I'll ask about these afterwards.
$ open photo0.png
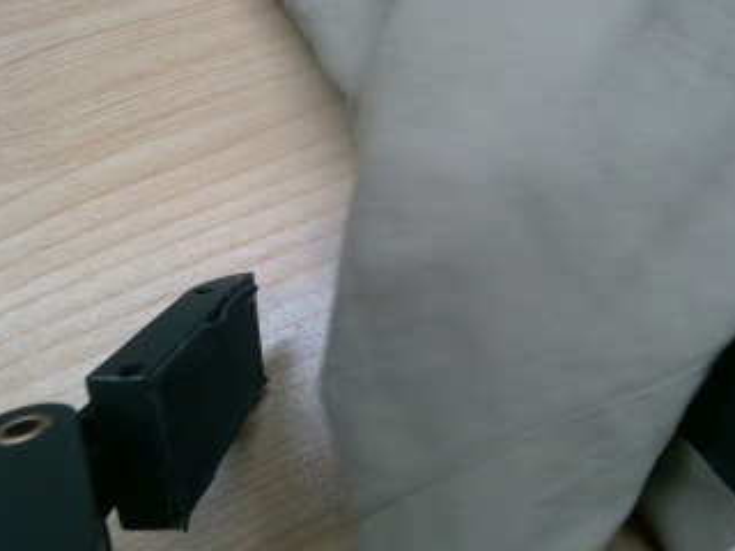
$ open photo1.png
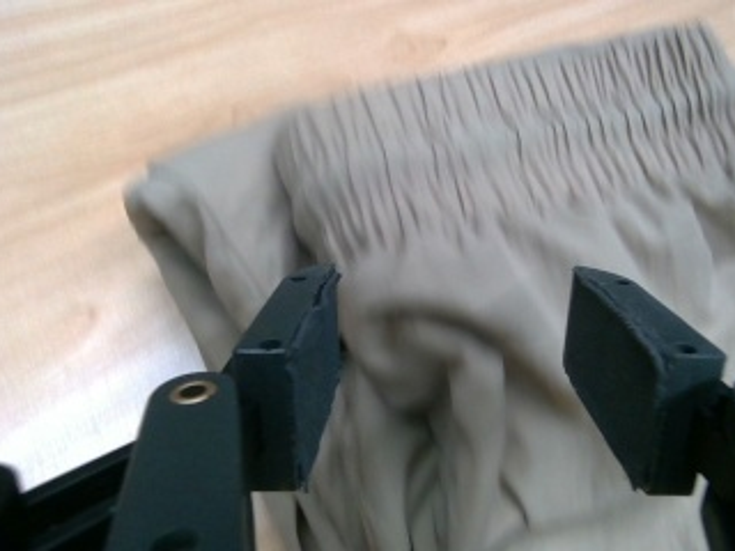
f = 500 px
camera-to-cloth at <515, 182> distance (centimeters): 15.2
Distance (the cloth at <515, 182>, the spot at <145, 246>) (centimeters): 12.6
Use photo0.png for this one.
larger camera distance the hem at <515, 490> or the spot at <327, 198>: spot at <327, 198>
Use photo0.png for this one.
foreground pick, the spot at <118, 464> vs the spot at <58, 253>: spot at <118, 464>
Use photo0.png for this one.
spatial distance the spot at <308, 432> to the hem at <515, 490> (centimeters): 3.9
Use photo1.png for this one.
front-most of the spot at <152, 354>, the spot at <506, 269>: spot at <506, 269>
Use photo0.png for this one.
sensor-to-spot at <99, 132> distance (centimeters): 14.0
